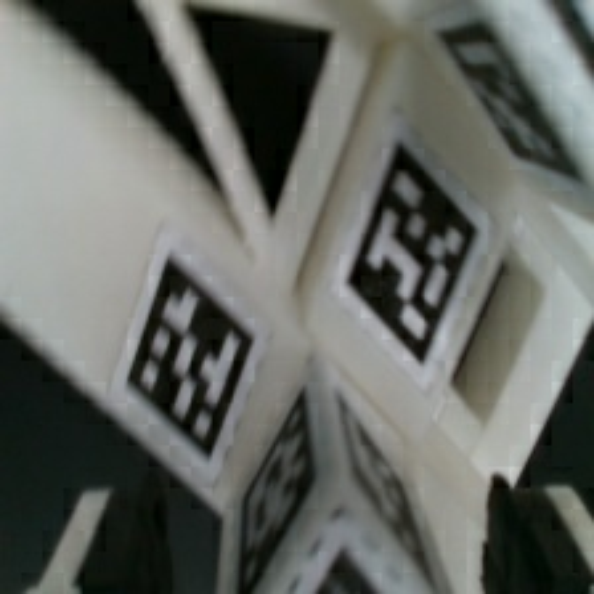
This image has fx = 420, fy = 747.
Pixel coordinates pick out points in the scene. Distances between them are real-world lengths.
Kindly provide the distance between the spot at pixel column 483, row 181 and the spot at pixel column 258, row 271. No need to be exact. 5 centimeters
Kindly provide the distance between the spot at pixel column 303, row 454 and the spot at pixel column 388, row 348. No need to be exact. 3 centimeters
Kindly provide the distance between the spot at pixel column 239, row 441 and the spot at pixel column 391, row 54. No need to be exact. 6 centimeters
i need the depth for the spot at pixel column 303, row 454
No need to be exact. 8 centimeters
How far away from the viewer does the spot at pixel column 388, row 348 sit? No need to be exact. 9 centimeters
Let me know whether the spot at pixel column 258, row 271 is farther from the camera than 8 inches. No
